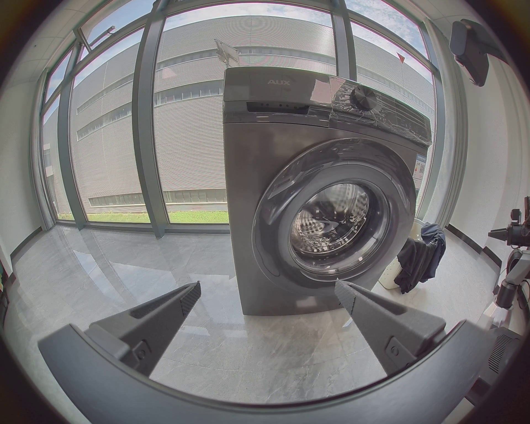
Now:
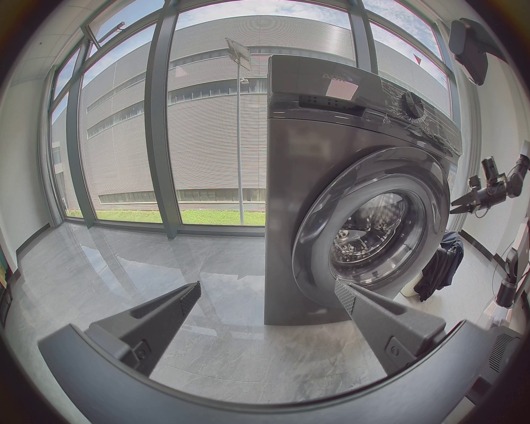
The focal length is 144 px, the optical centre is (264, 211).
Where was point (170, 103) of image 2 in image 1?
[159, 104]
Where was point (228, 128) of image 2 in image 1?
[212, 130]
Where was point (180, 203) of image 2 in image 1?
[169, 204]
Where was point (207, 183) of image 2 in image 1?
[192, 183]
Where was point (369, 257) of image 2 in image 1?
[339, 248]
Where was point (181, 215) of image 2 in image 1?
[168, 215]
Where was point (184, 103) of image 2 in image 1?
[173, 103]
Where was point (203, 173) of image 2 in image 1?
[188, 173]
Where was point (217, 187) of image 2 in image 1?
[202, 187]
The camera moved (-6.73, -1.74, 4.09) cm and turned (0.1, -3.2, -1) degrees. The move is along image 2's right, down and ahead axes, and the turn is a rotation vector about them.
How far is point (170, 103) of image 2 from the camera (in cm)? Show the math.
In image 1: (159, 104)
Lens distortion: too large to triangulate
Depth ≈ 78.0 cm
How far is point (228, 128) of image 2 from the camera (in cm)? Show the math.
In image 1: (212, 130)
Lens distortion: too large to triangulate
Depth ≈ 87.7 cm
